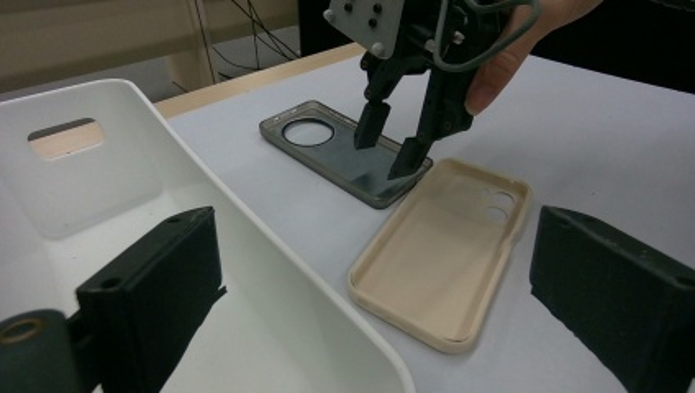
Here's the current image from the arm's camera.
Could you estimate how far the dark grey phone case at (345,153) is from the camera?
It's roughly 34.7 centimetres from the lens.
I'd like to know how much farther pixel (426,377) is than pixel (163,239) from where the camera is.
Around 11.6 centimetres, I think.
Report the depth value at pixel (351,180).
Close to 31.0 centimetres.
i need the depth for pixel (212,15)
Pixel (212,15) sits about 153.0 centimetres away.
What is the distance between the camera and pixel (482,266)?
Roughly 24.8 centimetres.
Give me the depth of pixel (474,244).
About 26.3 centimetres.
